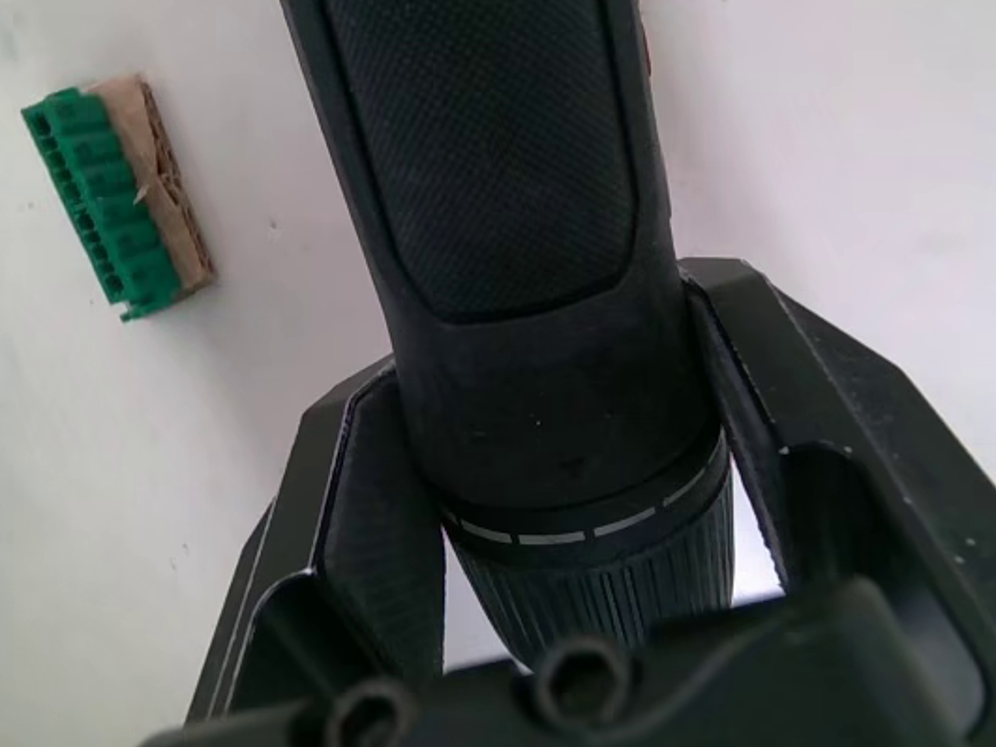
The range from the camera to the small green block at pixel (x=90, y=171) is 6 in.
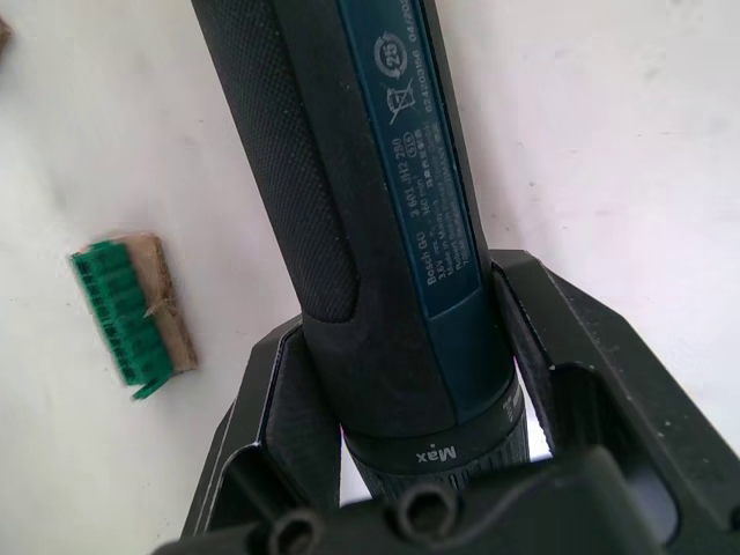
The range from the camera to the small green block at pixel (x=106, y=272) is 5 in.
